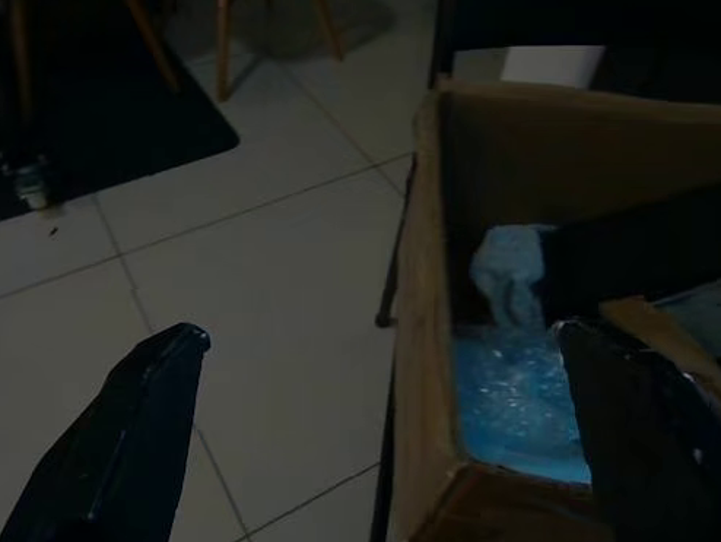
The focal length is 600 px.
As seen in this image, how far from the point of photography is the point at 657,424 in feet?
0.259

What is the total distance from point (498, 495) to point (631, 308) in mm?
190

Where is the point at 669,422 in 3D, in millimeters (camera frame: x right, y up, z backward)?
(38, -19, -76)

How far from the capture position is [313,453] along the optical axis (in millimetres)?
877

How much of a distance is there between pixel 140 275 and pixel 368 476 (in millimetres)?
556

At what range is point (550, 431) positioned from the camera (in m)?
0.362

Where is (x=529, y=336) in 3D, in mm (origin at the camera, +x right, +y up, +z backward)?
(113, -44, -410)

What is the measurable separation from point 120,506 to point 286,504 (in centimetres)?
82.2

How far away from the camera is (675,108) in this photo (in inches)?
18.20

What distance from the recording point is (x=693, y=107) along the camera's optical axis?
46.3cm

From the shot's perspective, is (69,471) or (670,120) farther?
(670,120)

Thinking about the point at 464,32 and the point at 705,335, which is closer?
the point at 705,335

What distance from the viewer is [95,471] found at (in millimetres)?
69

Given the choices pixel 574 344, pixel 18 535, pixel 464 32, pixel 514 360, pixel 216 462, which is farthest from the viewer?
pixel 216 462

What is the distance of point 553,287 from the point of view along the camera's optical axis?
18.43 inches

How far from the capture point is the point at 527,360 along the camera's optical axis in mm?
387

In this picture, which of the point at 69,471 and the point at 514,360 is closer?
the point at 69,471

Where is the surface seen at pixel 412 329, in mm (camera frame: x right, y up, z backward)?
(36, -41, -419)

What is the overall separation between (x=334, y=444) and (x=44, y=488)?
2.789 ft

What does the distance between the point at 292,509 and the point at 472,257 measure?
489mm

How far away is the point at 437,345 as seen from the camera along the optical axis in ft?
1.053

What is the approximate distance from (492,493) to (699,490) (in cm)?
22.8

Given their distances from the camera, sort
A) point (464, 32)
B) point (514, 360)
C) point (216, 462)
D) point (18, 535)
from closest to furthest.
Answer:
point (18, 535)
point (514, 360)
point (464, 32)
point (216, 462)
